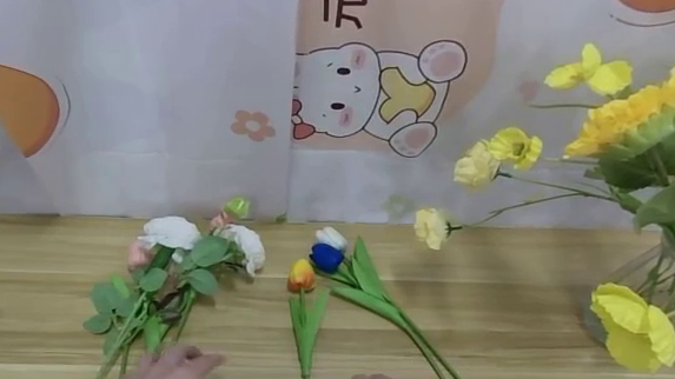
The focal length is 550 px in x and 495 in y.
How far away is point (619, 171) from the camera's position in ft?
1.632

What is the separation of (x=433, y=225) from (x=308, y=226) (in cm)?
21.9

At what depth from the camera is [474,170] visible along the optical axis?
0.562 metres

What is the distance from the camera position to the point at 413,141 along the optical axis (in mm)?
682

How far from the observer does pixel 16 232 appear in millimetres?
712

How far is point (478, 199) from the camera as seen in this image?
2.502 ft

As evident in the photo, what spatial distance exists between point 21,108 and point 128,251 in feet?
0.757

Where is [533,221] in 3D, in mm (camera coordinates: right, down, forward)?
(277, 53, 800)

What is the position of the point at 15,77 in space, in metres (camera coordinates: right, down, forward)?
(-0.314, -0.122, 0.536)

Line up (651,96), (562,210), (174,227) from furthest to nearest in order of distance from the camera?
(562,210) > (174,227) > (651,96)

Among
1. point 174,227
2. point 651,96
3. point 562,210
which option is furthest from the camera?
point 562,210

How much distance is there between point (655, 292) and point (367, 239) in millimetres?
347

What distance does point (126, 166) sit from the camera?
2.288ft

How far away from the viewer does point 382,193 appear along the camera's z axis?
753 mm

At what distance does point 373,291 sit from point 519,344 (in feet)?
0.610

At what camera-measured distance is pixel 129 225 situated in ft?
2.432

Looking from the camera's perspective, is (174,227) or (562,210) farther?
(562,210)

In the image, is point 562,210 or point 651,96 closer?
point 651,96

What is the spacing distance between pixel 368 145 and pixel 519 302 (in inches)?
11.54

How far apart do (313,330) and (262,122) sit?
0.887 ft

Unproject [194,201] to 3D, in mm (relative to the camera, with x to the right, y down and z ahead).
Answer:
(-199, 19, 753)

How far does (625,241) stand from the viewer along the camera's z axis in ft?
2.726
